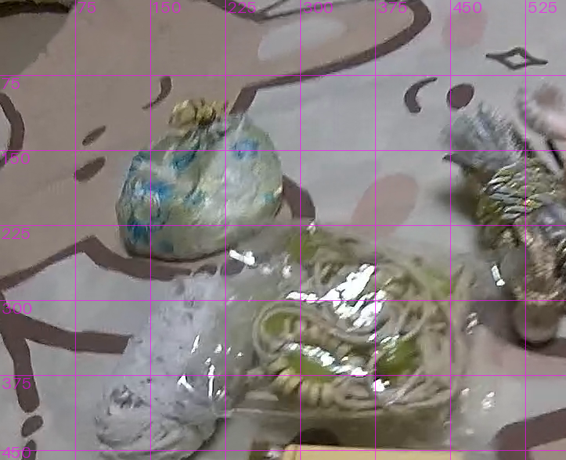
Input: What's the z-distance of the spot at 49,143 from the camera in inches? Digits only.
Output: 16.9
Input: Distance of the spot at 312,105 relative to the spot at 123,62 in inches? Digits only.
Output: 8.1
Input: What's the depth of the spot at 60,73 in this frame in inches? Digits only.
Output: 18.8
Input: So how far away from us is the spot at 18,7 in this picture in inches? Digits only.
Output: 28.1
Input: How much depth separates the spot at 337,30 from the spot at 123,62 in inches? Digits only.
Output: 2.7
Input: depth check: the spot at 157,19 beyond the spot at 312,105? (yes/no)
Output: yes
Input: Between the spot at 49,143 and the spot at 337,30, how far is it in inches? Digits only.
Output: 9.0
